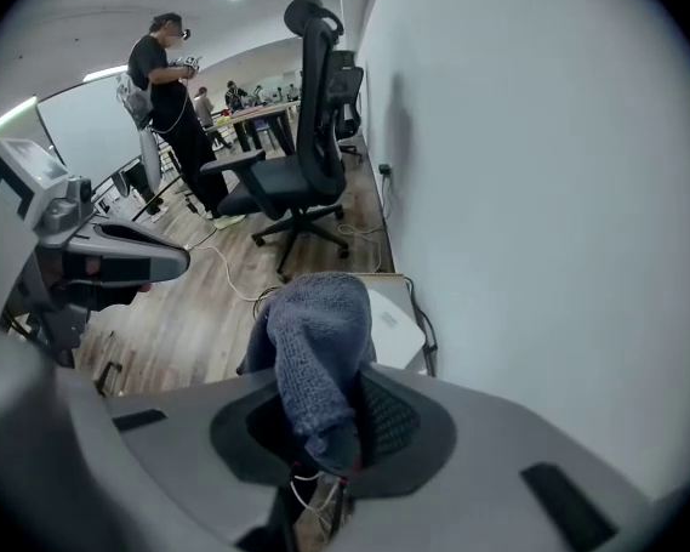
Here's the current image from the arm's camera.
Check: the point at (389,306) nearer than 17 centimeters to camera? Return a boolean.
False
